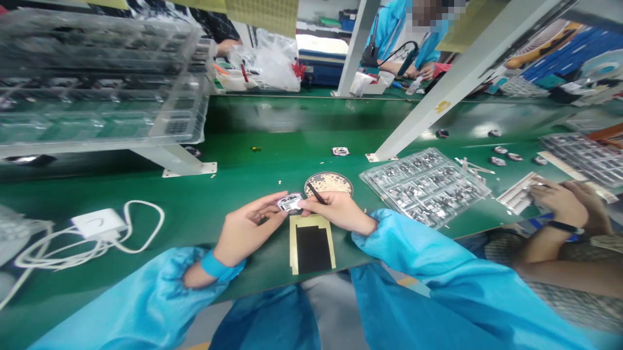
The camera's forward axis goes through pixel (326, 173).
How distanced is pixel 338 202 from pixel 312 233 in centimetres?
11.0

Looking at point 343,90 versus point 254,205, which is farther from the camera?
point 343,90

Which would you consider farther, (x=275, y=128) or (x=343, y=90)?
(x=275, y=128)

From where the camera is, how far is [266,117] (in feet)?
2.185

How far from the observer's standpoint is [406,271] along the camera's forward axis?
0.267m

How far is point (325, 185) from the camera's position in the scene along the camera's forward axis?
367mm

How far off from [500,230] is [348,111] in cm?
96.9

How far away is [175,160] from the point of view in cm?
28.0

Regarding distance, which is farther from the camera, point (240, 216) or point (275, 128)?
point (275, 128)

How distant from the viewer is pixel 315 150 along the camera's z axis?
445 millimetres

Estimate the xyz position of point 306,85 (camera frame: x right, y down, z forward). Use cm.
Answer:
(-8.7, -49.8, 64.5)

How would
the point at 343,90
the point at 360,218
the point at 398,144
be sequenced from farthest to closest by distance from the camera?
the point at 343,90 → the point at 398,144 → the point at 360,218

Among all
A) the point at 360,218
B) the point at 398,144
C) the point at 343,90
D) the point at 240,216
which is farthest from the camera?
the point at 343,90

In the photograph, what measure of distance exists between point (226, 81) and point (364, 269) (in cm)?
81.8

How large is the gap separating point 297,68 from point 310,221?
690 mm

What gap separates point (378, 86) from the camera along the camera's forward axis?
0.651 m

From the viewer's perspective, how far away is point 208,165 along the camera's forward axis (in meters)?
0.360

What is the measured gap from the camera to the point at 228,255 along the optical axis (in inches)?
8.04

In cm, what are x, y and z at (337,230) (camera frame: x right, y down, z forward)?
(2.1, 16.3, 33.0)

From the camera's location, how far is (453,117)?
110.8cm

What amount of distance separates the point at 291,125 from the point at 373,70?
0.489m

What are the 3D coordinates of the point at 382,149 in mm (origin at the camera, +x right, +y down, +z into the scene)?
(152, -87, 414)

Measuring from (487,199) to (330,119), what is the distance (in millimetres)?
730
